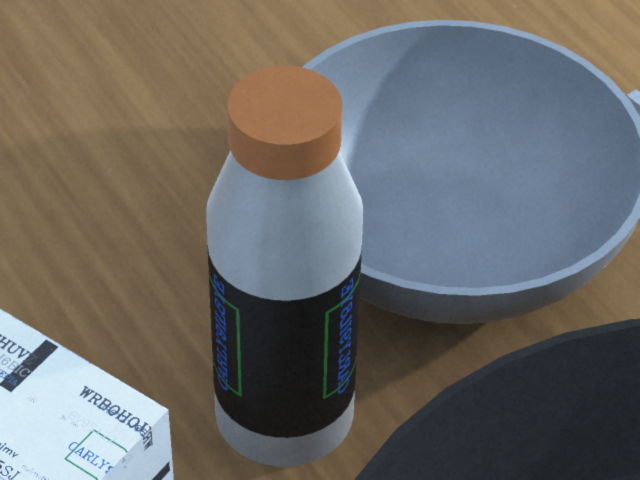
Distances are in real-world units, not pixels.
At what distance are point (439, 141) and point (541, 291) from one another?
106 millimetres

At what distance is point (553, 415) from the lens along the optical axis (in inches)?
20.95

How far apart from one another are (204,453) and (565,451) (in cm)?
11.0

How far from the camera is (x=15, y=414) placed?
1.546 ft

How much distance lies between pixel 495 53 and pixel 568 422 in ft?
0.500

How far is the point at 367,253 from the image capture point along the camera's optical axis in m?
0.604

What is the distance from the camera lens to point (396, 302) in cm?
55.2

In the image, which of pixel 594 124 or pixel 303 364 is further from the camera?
pixel 594 124

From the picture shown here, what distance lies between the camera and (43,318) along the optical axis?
1.932 ft

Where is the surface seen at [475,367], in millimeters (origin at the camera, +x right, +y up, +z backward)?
(50, -41, -578)

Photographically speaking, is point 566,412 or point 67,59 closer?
point 566,412

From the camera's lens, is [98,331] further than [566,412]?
Yes

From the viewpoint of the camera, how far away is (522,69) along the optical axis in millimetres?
627

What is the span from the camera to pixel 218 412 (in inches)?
21.78

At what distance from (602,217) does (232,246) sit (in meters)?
0.164

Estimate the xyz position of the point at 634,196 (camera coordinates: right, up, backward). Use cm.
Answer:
(10.2, 1.4, -58.2)

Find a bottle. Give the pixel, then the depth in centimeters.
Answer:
(284, 270), 48.4 centimeters

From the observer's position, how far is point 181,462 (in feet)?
1.808
